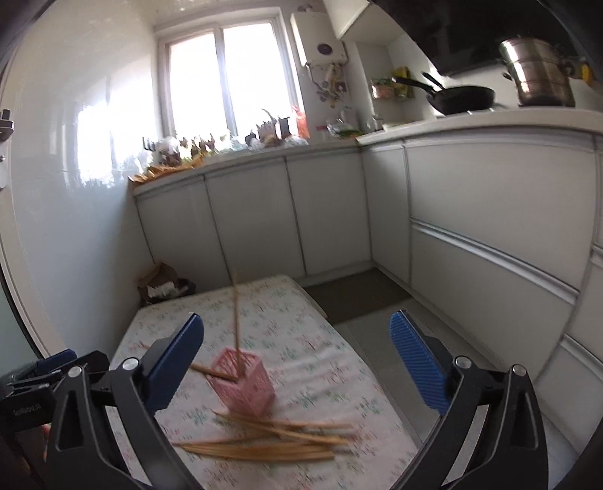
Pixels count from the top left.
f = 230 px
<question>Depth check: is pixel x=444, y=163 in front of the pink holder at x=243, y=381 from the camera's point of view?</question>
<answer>No.</answer>
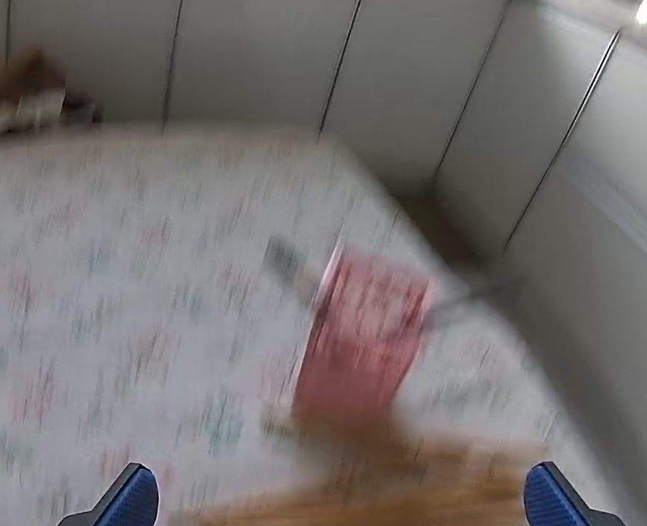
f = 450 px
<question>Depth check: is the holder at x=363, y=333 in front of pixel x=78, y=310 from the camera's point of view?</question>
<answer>Yes.</answer>
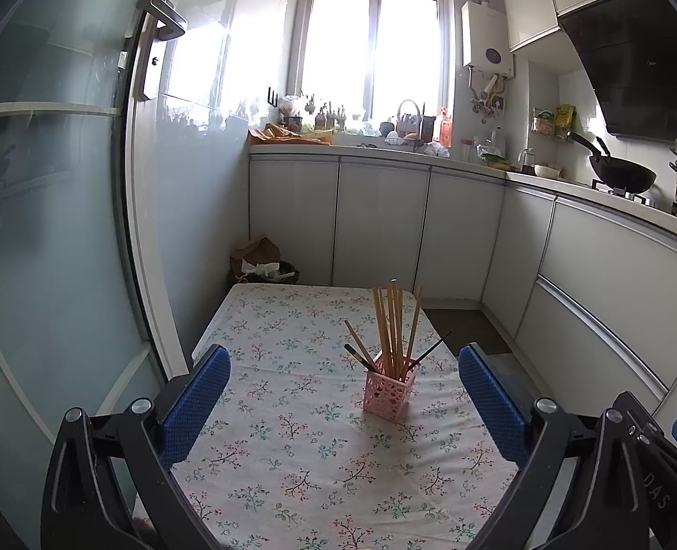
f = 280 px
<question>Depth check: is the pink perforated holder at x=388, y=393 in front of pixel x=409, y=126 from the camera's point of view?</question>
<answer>Yes.</answer>
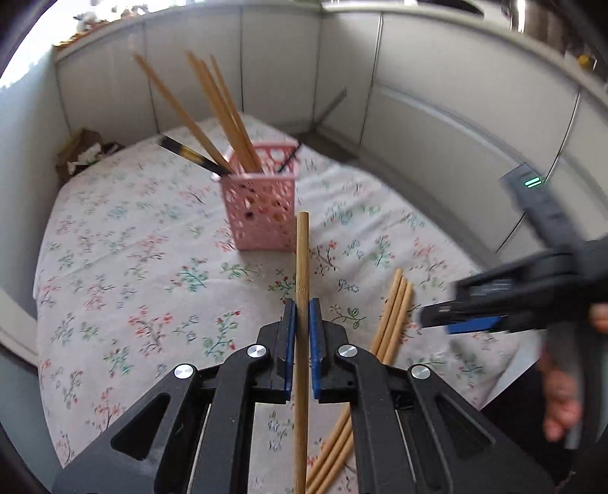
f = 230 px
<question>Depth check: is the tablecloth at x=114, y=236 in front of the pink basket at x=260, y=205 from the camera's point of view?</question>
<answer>No.</answer>
